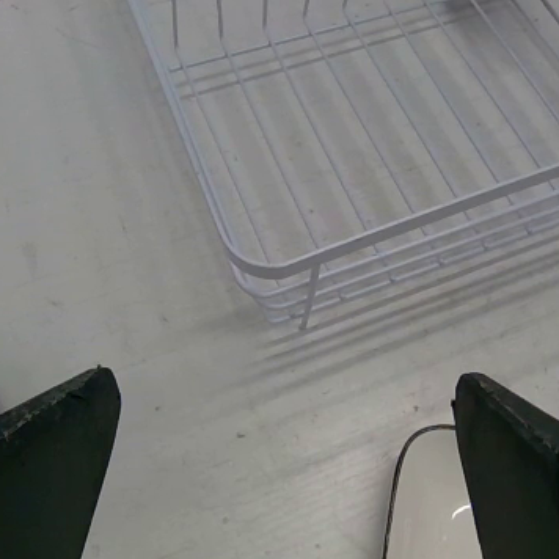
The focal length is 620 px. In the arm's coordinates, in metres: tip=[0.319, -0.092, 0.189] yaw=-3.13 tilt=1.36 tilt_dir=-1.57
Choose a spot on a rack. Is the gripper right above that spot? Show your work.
Rack: at (388, 126)
Spot straight below the gripper: (283, 512)
Error right in the picture ≈ 0.066 m
Error up in the picture ≈ 0.249 m
Picture right, in the arm's axes = (cos(yaw), sin(yaw)) = (cos(-3.13), sin(-3.13)) = (-1.000, -0.012)
Picture up, in the arm's axes = (-sin(yaw), cos(yaw)) = (0.012, -1.000)
Move = error right × picture right + error up × picture up = 0.066 × (-1.000, -0.012) + 0.249 × (0.012, -1.000) = (-0.063, -0.250) m
Target = tip + move = (0.319, -0.092) + (-0.063, -0.250) = (0.256, -0.342) m
Distance to move = √((-0.063)² + (-0.250)²) = 0.258 m
Lined up (within 0.02 m)? 0.258 ≥ 0.02, so no
